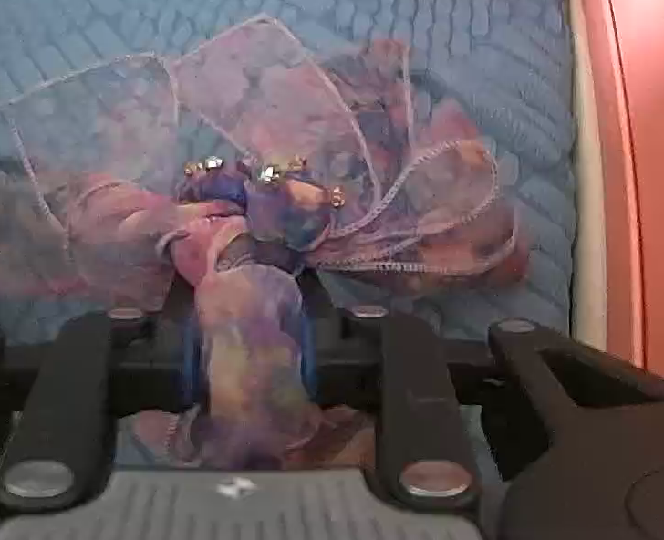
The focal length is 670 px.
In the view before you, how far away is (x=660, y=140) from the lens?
15.7 centimetres

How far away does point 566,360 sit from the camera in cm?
8.7

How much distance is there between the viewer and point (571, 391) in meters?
0.085

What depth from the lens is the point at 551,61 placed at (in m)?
0.231

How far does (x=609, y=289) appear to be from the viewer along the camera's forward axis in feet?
0.614

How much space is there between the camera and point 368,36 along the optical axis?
24.1 cm

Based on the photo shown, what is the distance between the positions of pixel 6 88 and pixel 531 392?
0.791 ft

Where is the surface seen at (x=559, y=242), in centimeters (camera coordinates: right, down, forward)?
(7.1, -0.6, 20.4)

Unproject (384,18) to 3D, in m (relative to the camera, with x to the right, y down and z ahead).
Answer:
(0.022, -0.095, 0.245)

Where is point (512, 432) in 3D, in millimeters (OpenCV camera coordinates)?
(22, 21, 80)

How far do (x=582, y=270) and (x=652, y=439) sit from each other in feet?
0.466

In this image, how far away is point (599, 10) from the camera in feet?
0.700

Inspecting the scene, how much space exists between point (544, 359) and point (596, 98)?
15.9 centimetres

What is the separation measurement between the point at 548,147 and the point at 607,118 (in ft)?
0.076

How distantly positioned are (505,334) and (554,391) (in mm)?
19

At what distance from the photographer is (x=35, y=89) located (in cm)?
24.1

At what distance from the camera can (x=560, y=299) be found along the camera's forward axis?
0.644 ft

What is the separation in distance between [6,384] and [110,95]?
0.181 m
